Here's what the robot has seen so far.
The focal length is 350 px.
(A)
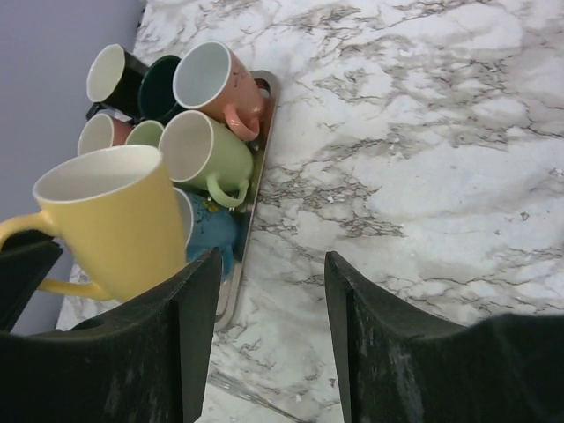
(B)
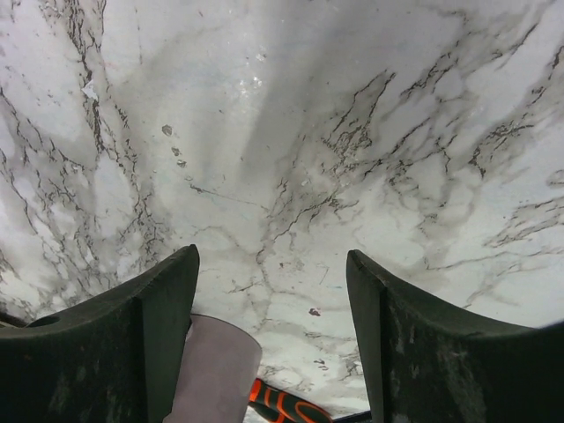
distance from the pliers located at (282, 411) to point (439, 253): 27.1 centimetres
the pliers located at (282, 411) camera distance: 35.7 centimetres
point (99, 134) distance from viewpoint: 17.3 centimetres
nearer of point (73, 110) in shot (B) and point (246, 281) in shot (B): point (73, 110) in shot (B)
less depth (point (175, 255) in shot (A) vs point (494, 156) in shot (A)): point (175, 255) in shot (A)
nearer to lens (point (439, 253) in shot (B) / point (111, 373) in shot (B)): point (111, 373) in shot (B)
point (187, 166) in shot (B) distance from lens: 17.5 centimetres
